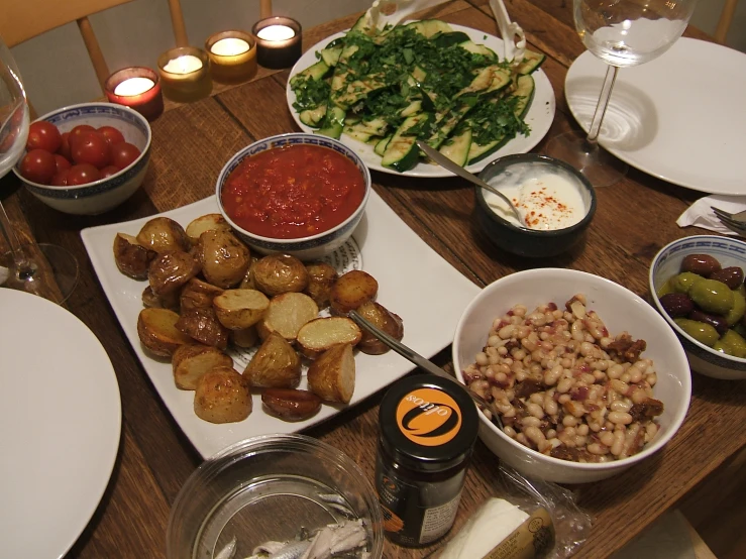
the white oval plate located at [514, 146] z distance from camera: 893 mm
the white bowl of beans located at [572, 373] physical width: 168 mm
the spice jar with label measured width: 54 mm
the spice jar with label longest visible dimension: 101 mm
